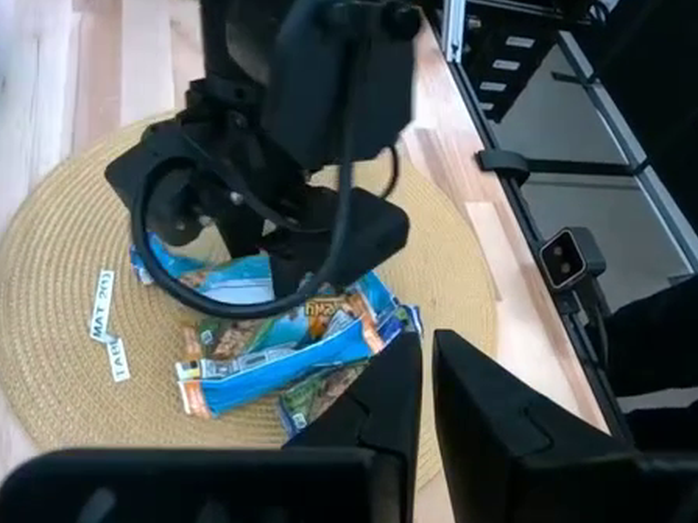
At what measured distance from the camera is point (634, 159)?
212.5 centimetres

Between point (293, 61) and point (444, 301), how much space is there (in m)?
0.286

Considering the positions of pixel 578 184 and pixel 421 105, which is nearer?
pixel 421 105

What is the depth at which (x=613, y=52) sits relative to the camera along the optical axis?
2275mm

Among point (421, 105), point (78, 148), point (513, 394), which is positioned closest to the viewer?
point (513, 394)

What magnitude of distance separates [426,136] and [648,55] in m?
2.090

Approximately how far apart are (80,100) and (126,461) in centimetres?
48.5

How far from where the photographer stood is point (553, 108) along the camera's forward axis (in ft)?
7.271

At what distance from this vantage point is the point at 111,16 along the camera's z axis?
0.511m

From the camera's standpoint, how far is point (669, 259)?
187.6cm

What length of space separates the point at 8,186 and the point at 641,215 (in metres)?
2.148

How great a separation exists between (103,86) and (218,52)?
267 mm

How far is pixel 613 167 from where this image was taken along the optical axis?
2092mm

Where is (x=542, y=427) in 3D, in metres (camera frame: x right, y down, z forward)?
(0.025, 0.021, 0.062)

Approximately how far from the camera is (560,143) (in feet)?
6.834

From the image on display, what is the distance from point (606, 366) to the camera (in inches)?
16.92

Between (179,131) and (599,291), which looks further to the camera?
(599,291)

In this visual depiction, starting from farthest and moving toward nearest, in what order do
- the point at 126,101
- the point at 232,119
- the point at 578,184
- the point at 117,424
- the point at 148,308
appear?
the point at 578,184 → the point at 126,101 → the point at 148,308 → the point at 117,424 → the point at 232,119

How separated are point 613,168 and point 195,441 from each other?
2.207 meters

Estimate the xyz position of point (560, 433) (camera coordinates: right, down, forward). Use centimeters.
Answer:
(2.6, 2.1, 6.0)

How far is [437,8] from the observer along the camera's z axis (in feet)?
2.225

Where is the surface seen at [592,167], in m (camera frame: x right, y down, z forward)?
(1.026, -0.396, 2.055)

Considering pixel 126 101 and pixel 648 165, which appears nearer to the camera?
pixel 126 101
